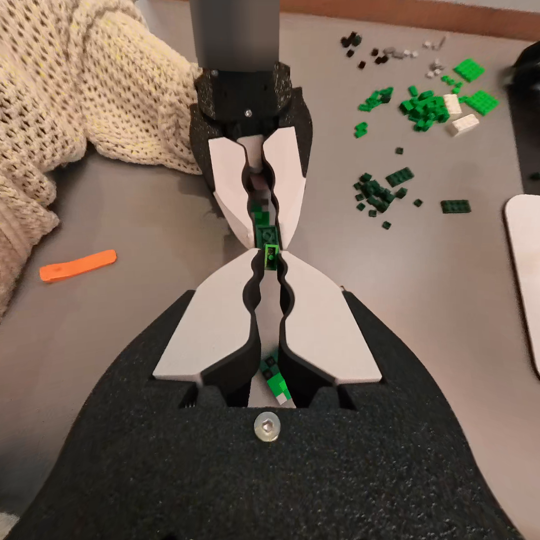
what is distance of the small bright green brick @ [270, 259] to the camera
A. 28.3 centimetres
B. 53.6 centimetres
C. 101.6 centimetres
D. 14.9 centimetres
D.
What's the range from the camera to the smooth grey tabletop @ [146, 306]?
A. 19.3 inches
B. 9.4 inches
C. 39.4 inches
B.
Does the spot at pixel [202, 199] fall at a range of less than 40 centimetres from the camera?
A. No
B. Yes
B.
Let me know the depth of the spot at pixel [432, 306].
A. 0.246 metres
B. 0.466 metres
A.
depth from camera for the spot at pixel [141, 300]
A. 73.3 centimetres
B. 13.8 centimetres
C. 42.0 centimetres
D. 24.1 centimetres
D.
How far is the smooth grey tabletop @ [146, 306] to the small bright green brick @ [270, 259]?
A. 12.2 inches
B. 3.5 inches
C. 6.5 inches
C.
